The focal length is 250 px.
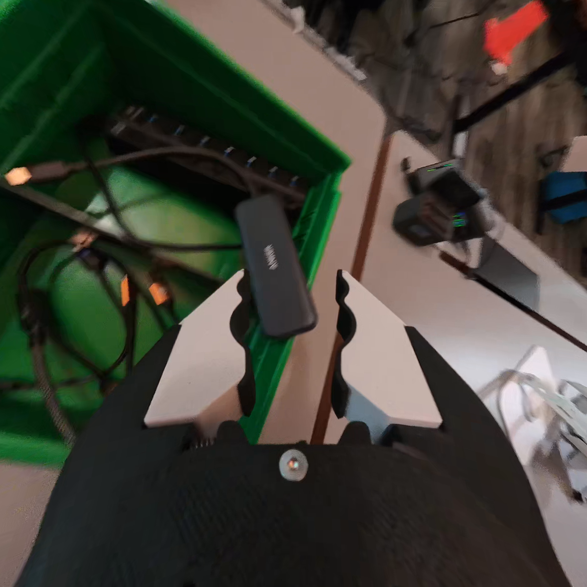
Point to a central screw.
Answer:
(293, 466)

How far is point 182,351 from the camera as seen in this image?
80 mm

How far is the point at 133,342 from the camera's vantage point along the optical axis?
0.216 m

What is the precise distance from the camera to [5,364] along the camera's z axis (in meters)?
0.183

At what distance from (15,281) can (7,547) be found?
19.3cm

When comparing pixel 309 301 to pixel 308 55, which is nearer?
pixel 309 301

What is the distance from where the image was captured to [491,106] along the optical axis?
1.570m

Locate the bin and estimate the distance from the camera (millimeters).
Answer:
(190,79), 191 millimeters

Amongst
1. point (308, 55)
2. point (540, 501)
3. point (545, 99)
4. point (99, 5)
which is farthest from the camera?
point (545, 99)

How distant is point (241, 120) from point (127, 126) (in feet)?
0.301

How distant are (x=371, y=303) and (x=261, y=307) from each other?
0.296 ft

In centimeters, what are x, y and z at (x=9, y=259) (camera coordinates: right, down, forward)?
(-21.4, -2.6, 18.6)

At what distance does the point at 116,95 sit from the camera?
214mm

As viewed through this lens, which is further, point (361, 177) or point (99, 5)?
point (361, 177)

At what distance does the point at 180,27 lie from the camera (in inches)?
6.39

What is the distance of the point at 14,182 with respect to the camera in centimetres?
15.6

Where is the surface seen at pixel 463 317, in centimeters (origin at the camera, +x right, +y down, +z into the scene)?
(31.0, 4.4, 45.0)

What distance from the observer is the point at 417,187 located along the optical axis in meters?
0.397

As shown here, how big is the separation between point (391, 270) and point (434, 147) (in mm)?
1741
